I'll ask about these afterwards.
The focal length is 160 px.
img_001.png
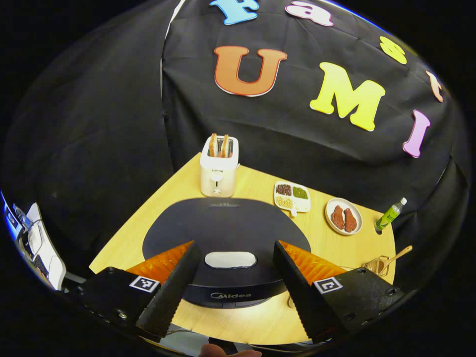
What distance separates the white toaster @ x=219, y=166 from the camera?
43.2 cm
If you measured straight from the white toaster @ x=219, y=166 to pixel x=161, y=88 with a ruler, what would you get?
60.0 cm
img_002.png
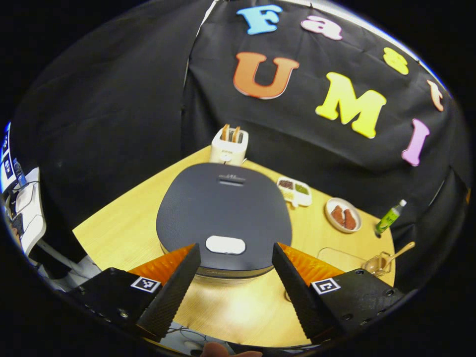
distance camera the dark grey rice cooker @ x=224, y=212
22.1 cm
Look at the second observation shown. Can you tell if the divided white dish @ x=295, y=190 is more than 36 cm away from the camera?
Yes
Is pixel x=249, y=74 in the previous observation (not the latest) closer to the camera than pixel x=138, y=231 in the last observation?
No
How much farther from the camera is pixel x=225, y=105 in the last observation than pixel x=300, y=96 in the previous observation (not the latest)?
19.5 cm
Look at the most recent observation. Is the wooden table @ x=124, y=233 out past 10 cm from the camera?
Yes
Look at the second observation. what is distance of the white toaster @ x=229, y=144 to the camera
48.0 cm
